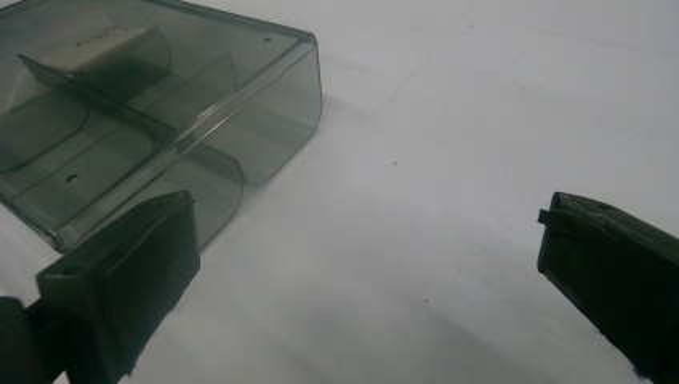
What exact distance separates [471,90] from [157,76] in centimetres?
19.3

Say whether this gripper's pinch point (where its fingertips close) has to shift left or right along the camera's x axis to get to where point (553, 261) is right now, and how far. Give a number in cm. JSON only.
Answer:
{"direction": "right", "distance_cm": 4.1}

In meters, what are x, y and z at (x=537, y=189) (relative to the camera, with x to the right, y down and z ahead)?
(0.087, -0.001, 0.152)

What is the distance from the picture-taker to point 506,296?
12.3 centimetres

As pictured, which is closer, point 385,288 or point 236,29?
point 385,288

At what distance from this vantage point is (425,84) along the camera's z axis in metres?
0.21

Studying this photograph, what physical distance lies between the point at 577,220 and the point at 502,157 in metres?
0.10

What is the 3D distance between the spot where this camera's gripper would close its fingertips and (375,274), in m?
0.03

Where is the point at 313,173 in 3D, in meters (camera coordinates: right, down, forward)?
(-0.012, -0.008, 0.164)

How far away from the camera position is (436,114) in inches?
7.37

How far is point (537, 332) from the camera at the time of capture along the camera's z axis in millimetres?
115

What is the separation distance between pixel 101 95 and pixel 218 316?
0.13m

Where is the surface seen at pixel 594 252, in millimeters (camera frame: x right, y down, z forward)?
(52, 12, 71)

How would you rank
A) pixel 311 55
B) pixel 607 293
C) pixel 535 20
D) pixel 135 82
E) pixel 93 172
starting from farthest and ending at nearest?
pixel 535 20, pixel 135 82, pixel 93 172, pixel 311 55, pixel 607 293

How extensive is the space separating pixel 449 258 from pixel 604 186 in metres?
0.08

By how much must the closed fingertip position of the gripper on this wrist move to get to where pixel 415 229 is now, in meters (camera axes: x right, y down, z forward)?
(0.022, 0.009, 0.029)

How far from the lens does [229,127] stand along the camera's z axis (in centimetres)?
12.8

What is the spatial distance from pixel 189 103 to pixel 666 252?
210mm

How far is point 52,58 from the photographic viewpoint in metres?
0.20

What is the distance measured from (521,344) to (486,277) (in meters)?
0.02

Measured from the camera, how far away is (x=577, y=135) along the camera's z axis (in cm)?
17.3

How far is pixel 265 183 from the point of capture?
0.529ft

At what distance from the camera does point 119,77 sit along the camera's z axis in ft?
0.66

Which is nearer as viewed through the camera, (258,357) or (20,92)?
(258,357)

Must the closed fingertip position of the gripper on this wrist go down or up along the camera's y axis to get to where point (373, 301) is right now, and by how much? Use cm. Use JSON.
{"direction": "down", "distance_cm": 3.3}

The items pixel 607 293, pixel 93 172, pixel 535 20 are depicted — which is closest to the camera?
pixel 607 293
